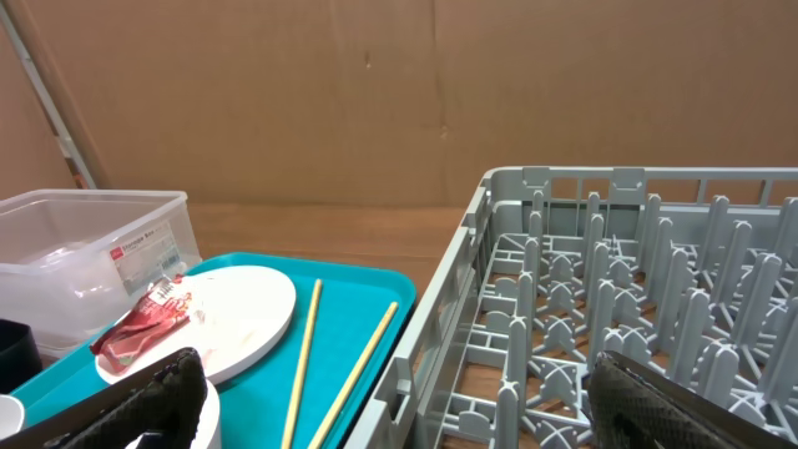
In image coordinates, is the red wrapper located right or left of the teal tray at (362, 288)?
Left
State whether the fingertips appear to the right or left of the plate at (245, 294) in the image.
Right
